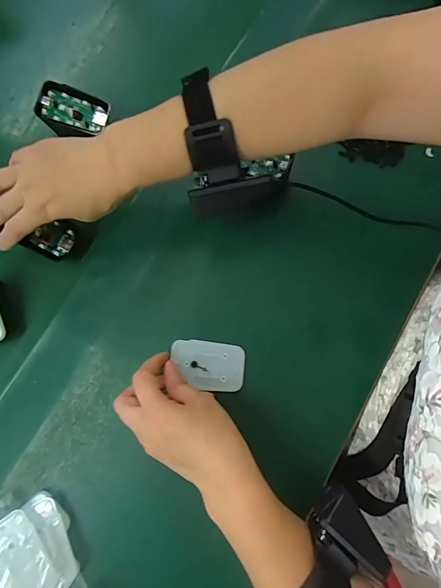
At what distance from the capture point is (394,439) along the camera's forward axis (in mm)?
324

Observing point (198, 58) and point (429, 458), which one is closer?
point (429, 458)

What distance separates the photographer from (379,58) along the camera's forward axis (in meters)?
0.22

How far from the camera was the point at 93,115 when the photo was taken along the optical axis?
392 millimetres

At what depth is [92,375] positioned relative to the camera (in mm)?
353

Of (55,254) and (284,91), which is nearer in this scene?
(284,91)

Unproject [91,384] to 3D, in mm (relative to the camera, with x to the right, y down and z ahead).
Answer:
(-122, 86, 352)

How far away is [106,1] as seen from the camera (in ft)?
3.59

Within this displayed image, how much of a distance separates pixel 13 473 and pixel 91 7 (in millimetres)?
1272

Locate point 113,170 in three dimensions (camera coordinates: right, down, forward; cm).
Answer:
(-8.0, -9.3, 27.9)

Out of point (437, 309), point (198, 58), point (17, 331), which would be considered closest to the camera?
point (437, 309)

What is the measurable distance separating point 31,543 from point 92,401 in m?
0.12

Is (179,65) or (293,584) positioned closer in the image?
(293,584)

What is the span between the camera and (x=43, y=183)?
29.5 centimetres

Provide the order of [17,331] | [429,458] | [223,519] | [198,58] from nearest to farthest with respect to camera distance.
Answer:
[429,458] → [223,519] → [17,331] → [198,58]

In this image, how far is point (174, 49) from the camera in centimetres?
122.1

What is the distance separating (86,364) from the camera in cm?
35.4

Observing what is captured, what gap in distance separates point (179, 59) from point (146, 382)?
129.4 cm

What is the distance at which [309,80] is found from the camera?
0.24 m

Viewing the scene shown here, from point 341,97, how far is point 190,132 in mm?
104

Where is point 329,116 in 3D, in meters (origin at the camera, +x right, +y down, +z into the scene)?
(0.075, -0.122, 0.255)

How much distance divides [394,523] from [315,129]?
0.37m

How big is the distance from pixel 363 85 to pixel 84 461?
1.224 feet
